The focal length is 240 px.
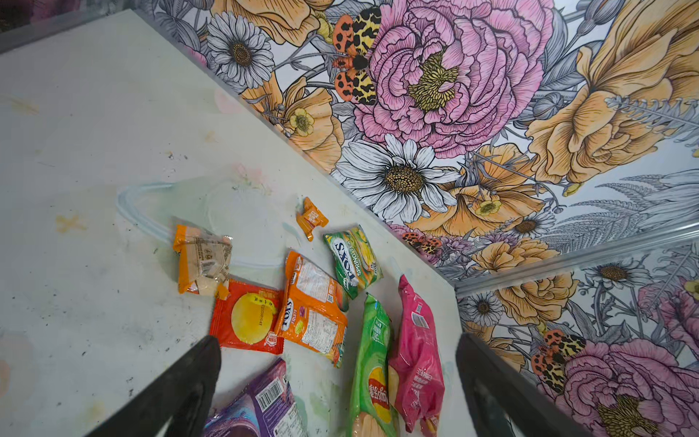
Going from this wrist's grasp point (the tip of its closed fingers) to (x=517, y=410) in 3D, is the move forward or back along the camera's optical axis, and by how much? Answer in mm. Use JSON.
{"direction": "back", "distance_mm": 25}

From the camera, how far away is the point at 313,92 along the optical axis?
51.5 cm

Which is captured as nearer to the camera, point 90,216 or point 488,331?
point 90,216

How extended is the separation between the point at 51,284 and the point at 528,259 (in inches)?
42.49

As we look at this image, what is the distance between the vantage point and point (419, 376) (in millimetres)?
445

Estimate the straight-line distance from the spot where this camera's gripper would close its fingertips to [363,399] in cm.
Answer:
35.0

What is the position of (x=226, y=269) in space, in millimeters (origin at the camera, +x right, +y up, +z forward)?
(-147, -70, 314)

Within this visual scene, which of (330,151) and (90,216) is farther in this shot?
(330,151)

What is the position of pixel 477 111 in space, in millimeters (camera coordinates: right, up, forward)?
(281, 191, 505)

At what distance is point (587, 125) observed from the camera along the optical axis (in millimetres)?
500

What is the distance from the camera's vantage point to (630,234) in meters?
0.69

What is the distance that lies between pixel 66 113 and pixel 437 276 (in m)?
0.92

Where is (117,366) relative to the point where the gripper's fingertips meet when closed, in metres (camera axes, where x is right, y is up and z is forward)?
(-0.218, -0.092, 0.146)

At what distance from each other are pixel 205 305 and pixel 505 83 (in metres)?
0.61

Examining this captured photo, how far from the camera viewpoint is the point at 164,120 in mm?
374

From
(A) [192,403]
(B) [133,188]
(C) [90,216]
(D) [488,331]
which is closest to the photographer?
(A) [192,403]

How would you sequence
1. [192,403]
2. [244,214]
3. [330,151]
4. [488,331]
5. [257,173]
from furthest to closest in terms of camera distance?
[488,331], [330,151], [257,173], [244,214], [192,403]

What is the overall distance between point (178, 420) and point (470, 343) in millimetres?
103

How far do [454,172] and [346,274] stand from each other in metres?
0.36

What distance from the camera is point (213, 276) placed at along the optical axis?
11.99 inches

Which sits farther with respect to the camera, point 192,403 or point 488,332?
point 488,332

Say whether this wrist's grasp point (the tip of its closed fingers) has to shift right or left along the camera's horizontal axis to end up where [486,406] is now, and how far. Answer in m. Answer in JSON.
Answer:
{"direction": "right", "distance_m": 0.050}

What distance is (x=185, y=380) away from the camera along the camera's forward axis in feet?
0.24

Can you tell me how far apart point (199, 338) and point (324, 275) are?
20.7cm

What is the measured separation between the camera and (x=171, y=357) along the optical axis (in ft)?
0.89

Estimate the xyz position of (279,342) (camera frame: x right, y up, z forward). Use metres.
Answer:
(-0.089, -0.177, 0.354)

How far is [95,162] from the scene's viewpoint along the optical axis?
29.3cm
